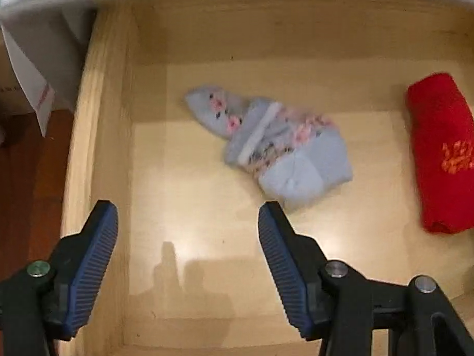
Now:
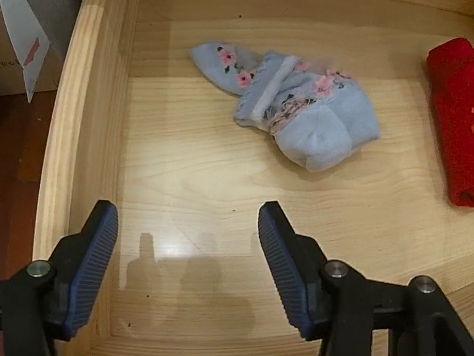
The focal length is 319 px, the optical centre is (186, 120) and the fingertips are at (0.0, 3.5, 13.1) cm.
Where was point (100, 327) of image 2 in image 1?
[112, 336]
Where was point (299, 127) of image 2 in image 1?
[278, 174]
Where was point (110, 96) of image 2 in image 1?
[115, 145]
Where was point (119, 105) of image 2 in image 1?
[123, 150]
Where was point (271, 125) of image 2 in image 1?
[254, 170]
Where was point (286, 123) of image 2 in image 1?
[267, 170]
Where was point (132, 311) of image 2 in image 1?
[141, 324]
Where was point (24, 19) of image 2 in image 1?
[32, 75]
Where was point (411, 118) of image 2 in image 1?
[389, 151]
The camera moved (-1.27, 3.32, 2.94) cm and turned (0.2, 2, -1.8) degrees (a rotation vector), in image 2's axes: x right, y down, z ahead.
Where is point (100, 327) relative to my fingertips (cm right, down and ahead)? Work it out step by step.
In image 1: (112, 336)
Lens distortion: too large to triangulate
Estimated depth: about 14.1 cm
Right of the camera: about -4.6 cm
Down from the camera: about 11.2 cm
Offset = (right, down, depth) - fingertips = (-4.6, 11.2, 14.1) - (0.0, 3.5, 13.1) = (-4.6, 7.7, 1.0) cm
Between the fingers? no
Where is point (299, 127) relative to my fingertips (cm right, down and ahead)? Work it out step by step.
In image 1: (278, 174)
Lens distortion: small
With the camera's turn undone = (278, 174) rotated by (-0.2, -2, 1.8) degrees = (264, 177)
Shift in y = 177 - 127 = 50 px
Pixels from centre = 177 - 120 = 57 px
Depth = (focal length * move down - pixels from centre * move ahead) / shift = (319 * 3.32 - 57 * 2.94) / 50 = (1059.08 - 167.58) / 50 = 891.5 / 50 = 17.8 cm
Right of the camera: about 6.6 cm
Down from the camera: about 0.4 cm
Offset = (right, down, depth) - fingertips = (6.6, 0.4, 17.8) - (0.0, 3.5, 13.1) = (6.6, -3.1, 4.7) cm
Between the fingers? no
